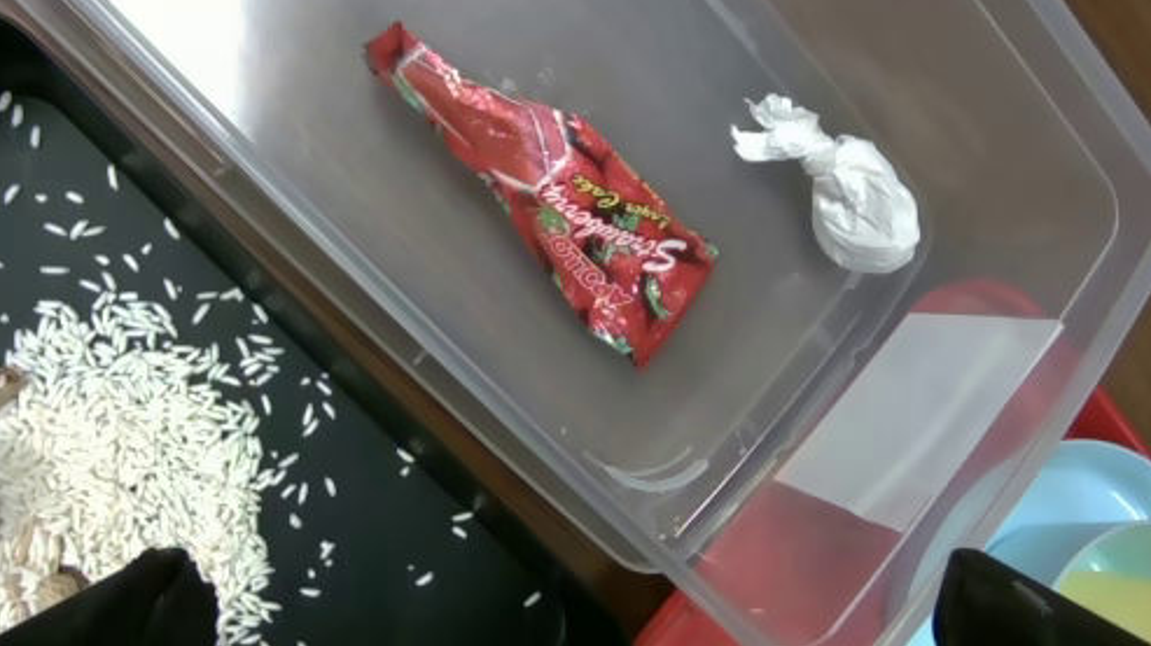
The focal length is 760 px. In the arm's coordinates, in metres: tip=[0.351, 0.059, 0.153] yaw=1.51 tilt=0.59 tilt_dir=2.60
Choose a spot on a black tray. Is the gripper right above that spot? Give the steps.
Black tray: at (412, 530)
Where the gripper would land: (426, 454)
Offset right in the image ≈ -0.003 m
Offset up in the image ≈ -0.025 m
Image right, in the arm's axes = (cos(yaw), sin(yaw)) = (cos(1.51), sin(1.51)) = (0.061, 0.998)
Image up, in the arm's axes = (-sin(yaw), cos(yaw)) = (-0.998, 0.061)
Move = offset right × image right + offset up × image up = -0.003 × (0.061, 0.998) + (-0.025) × (-0.998, 0.061) = (0.025, -0.005) m
Goal = tip + move = (0.351, 0.059) + (0.025, -0.005) = (0.376, 0.054) m
Length of the move = √(0.025² + (-0.005)²) = 0.025 m
Lined up (within 0.02 m)? 0.025 ≥ 0.02, so no
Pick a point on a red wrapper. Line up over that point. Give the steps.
Red wrapper: at (538, 194)
Where the gripper would land: (426, 454)
Offset right in the image ≈ 0.034 m
Offset up in the image ≈ 0.086 m
Image right, in the arm's axes = (cos(yaw), sin(yaw)) = (cos(1.51), sin(1.51)) = (0.061, 0.998)
Image up, in the arm's axes = (-sin(yaw), cos(yaw)) = (-0.998, 0.061)
Move = offset right × image right + offset up × image up = 0.034 × (0.061, 0.998) + 0.086 × (-0.998, 0.061) = (-0.084, 0.039) m
Goal = tip + move = (0.351, 0.059) + (-0.084, 0.039) = (0.267, 0.098) m
Length of the move = √((-0.084)² + 0.039²) = 0.093 m
Lined up already (within 0.02 m)? 0.093 ≥ 0.02, so no
